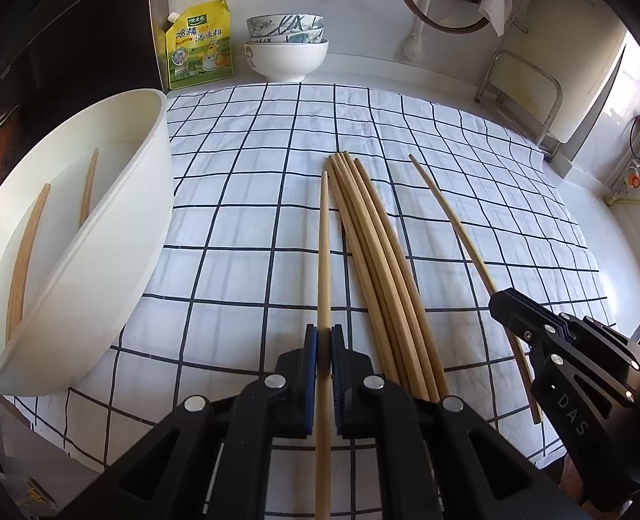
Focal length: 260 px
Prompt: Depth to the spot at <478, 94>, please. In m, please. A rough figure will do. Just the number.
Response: 0.42

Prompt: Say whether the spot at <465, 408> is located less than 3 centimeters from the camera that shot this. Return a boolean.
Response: False

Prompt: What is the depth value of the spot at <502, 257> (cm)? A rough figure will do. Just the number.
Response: 18

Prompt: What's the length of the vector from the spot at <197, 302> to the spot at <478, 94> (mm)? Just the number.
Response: 671

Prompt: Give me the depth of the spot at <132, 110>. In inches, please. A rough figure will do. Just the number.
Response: 7

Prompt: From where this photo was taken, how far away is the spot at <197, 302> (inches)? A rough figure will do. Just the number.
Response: 6

